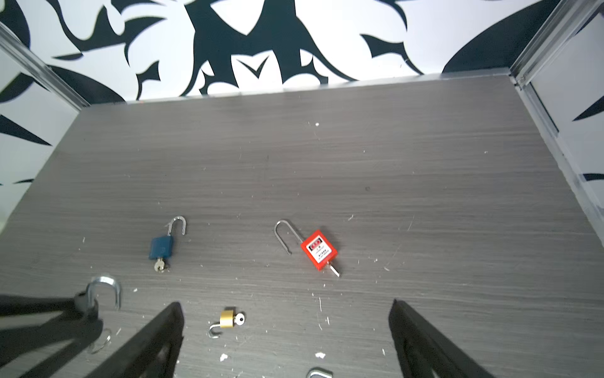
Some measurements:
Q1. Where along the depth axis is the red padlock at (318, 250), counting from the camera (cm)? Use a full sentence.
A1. Relative to the camera, the red padlock at (318, 250) sits at a depth of 32.5 centimetres.

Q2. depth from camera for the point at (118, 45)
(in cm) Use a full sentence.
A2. Measured from the camera, the point at (118, 45) is 52.5 centimetres away.

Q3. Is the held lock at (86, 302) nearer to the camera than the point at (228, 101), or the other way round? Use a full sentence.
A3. Out of the point at (228, 101) and the held lock at (86, 302), closest to the camera is the held lock at (86, 302).

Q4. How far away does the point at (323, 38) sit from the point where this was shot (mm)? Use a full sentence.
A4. The range from the camera to the point at (323, 38) is 468 millimetres.

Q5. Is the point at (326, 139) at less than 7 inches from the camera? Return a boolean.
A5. False

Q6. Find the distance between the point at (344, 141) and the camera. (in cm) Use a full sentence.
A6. The point at (344, 141) appears at a camera distance of 43.7 centimetres.

